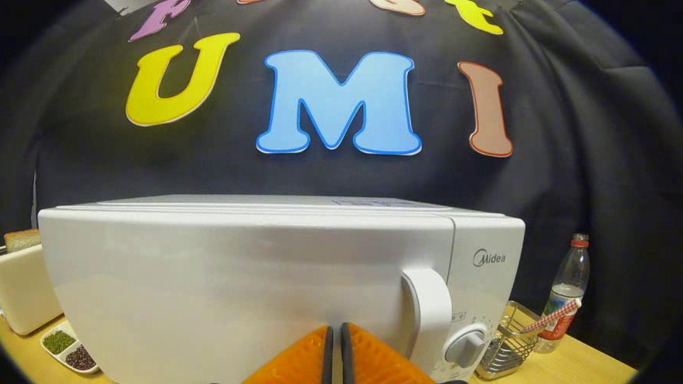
**Work out how far the closed white microwave at (263, 285) is from the camera's viewpoint. Give it in meters.**
0.119 metres

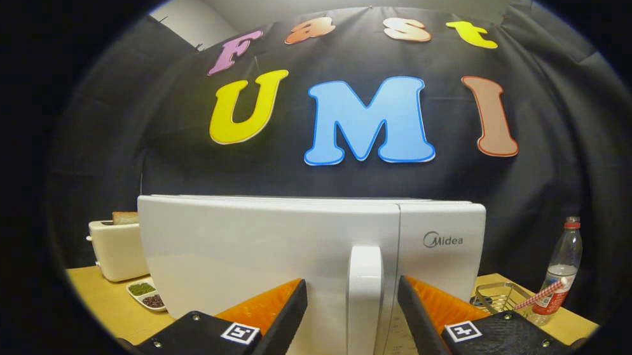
**Work out how far the surface at (516, 122) is from the camera's viewpoint. Give it in meters.**
0.370 metres

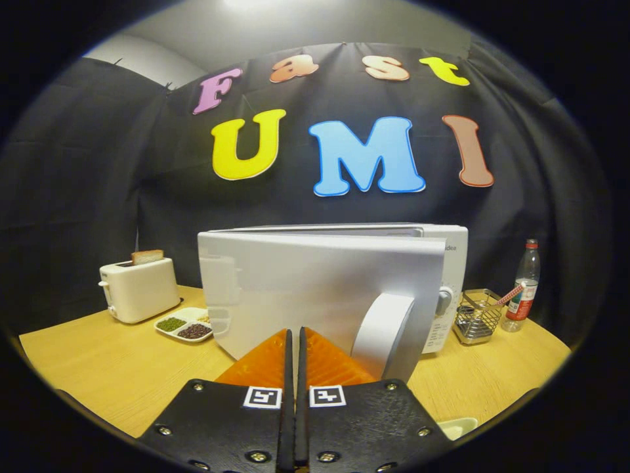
**Work out how far the toaster at (139, 288) is from the camera's viewpoint. Give it in meters.**
0.372 metres

